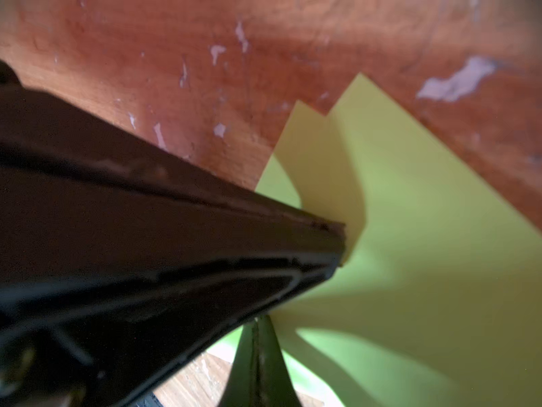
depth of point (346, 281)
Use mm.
71 mm
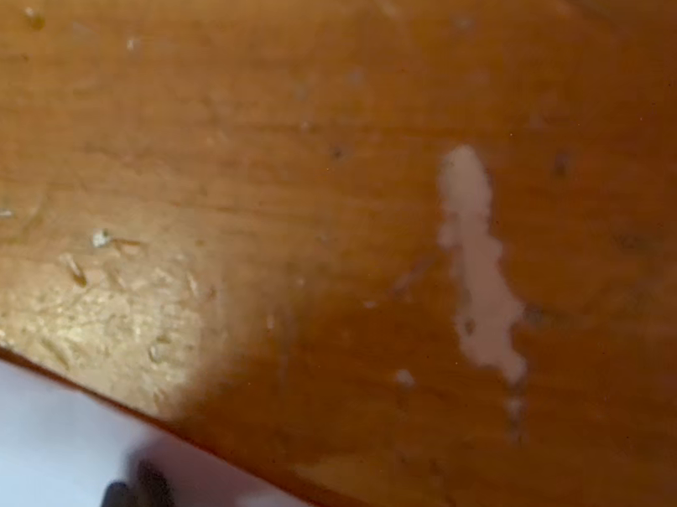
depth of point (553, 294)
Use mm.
79 mm
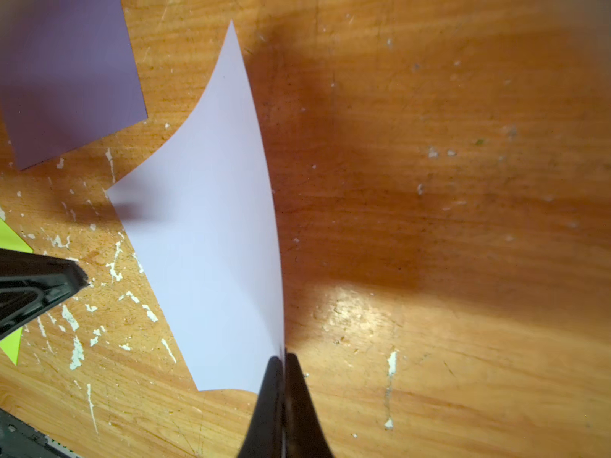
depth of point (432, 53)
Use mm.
106 mm
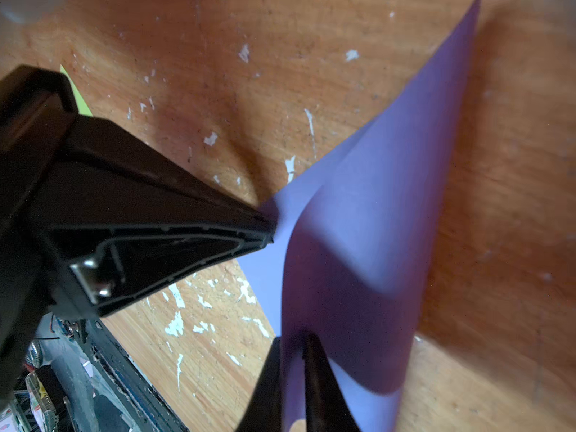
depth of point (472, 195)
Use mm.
76 mm
